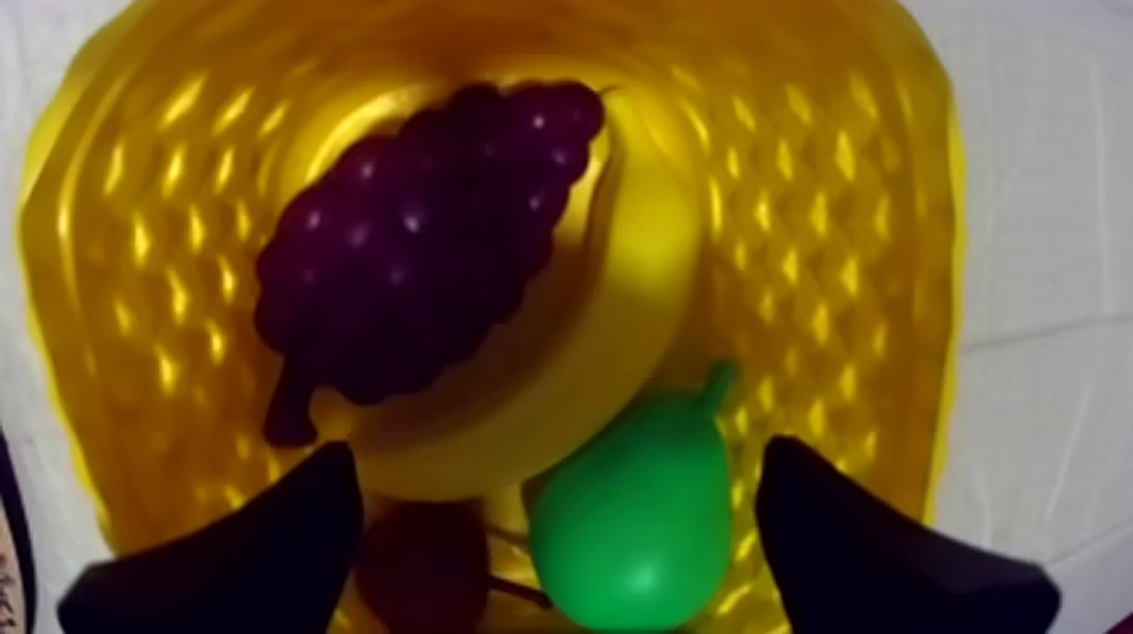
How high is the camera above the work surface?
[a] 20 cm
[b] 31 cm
a
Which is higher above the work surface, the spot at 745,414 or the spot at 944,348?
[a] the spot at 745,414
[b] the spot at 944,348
b
